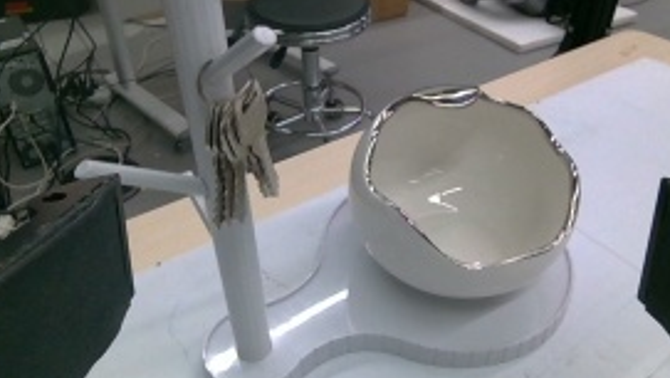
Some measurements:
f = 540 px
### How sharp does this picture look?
A bit soft and grainy.

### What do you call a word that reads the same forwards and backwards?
A palindrome.

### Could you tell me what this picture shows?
A cream bowl with a wavy, silvery rim sits on a white base beside a white post with pegs, where some small cardboard-like pieces hang, with a stool and cables in the background.

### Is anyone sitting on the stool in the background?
No, it's empty.

### Distance of the upright pole at pixel (201, 58) from the lens? Round it.
0.19 meters

